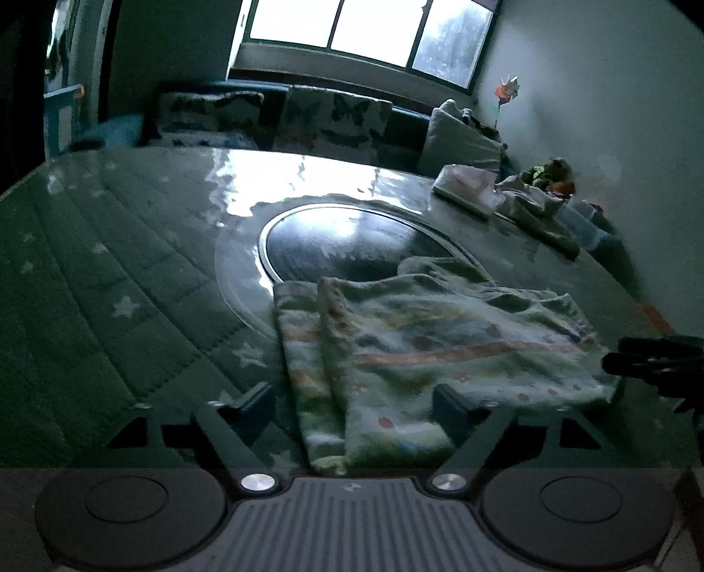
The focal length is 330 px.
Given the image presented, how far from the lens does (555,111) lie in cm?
163.8

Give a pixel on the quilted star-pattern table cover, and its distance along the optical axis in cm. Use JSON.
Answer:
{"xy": [110, 285], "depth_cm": 21.6}

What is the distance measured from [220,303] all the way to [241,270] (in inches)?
1.85

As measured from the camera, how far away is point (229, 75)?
1.595 m

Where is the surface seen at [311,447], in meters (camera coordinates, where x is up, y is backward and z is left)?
(-0.073, -0.162, 0.022)

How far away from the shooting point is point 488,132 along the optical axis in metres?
2.124

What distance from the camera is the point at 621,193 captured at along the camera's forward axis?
4.262 ft

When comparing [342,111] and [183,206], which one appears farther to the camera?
[342,111]

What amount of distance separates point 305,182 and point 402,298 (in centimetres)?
29.3

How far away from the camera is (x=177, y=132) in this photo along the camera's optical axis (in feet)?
4.260

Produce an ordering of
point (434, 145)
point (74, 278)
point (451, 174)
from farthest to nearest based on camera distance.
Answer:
1. point (434, 145)
2. point (451, 174)
3. point (74, 278)

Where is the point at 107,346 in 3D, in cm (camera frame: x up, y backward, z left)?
(-2.5, -17.6, 16.8)

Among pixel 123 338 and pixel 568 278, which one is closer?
pixel 123 338

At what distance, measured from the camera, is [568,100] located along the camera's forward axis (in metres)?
1.508

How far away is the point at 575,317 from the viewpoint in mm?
314

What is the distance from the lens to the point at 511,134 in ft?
6.805

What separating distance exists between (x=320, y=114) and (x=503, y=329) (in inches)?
68.26

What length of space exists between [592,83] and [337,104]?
167.6 centimetres
